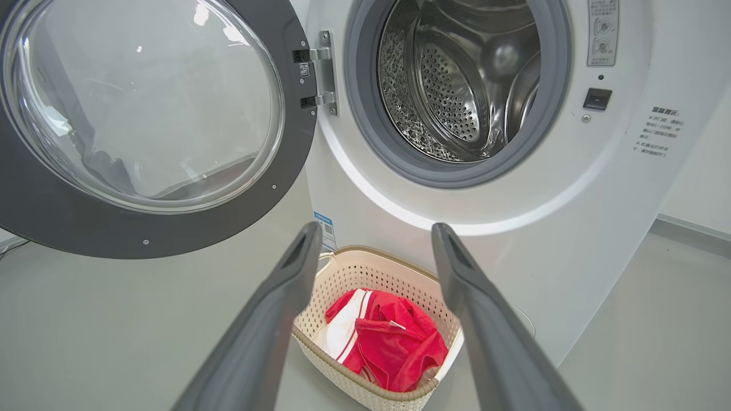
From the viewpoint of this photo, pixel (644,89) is 9.5 in away.
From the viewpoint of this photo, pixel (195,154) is 14.7 in away.
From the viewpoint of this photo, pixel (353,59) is 17.2 in away.
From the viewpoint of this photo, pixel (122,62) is 11.3 in away.
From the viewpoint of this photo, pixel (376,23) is 16.7 in away.
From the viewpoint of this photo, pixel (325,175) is 23.1 in away.
